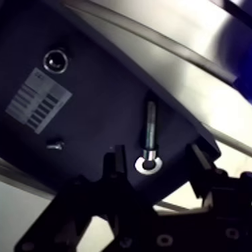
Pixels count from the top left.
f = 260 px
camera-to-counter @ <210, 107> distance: 21 centimeters
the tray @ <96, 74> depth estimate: 19 centimeters
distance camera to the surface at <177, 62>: 19 centimeters
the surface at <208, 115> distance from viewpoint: 22 centimeters
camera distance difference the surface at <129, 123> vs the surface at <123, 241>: 12 centimeters
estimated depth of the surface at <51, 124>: 21 centimeters
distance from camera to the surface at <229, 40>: 18 centimeters
